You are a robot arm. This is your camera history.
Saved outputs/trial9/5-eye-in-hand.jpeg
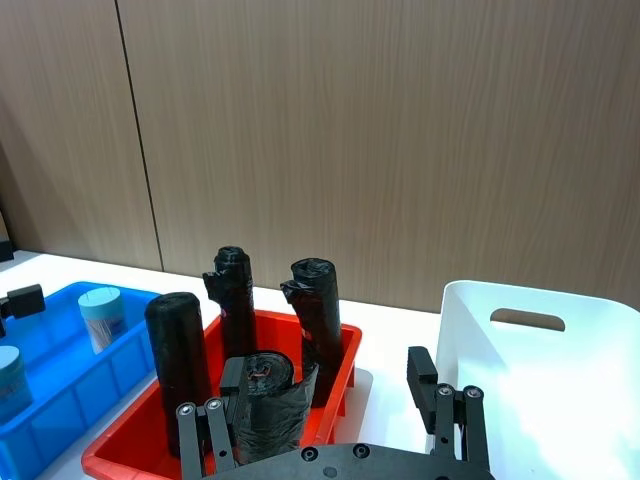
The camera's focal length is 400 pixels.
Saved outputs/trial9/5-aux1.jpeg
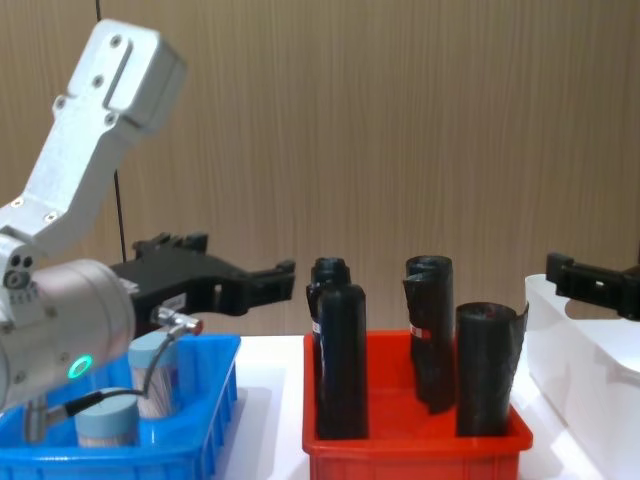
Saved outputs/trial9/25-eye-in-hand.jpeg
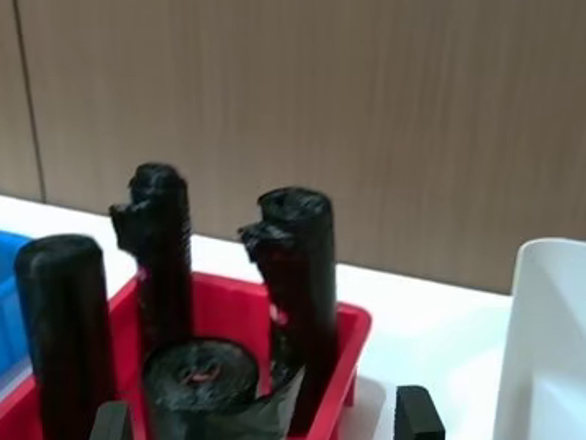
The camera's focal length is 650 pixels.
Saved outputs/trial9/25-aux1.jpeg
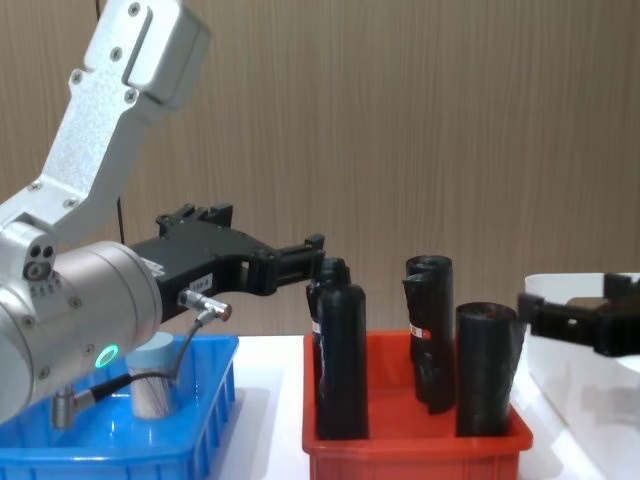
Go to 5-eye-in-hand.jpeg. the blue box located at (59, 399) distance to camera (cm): 37
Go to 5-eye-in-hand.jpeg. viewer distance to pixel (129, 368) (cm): 46
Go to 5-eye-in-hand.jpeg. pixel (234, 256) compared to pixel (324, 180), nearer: pixel (234, 256)
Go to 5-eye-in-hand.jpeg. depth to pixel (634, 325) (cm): 40
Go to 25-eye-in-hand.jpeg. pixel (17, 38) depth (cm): 66
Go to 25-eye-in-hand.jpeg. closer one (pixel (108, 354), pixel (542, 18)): pixel (108, 354)
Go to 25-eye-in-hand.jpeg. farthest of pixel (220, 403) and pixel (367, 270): pixel (367, 270)
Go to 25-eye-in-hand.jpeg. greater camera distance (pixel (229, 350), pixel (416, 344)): pixel (416, 344)
